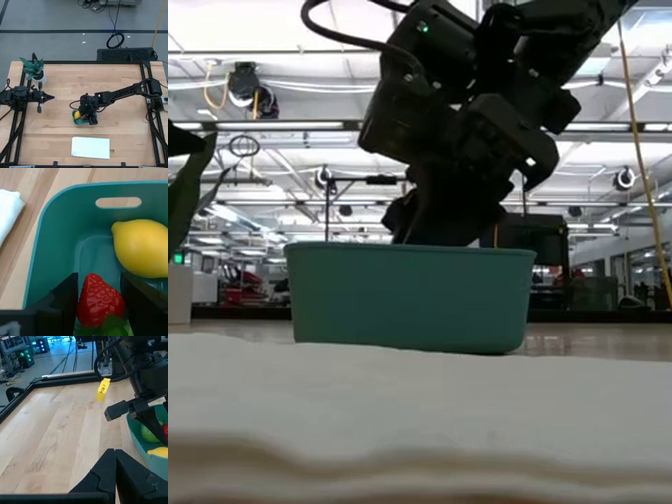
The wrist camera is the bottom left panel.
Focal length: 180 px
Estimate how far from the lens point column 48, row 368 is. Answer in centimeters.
403.3cm.

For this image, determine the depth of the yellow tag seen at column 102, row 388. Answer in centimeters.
26.7cm.

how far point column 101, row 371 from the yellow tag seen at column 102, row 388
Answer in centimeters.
54.1cm.

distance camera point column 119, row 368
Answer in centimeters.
70.5cm.

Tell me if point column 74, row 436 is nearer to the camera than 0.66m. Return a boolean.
True

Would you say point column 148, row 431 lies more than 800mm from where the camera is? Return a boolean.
False

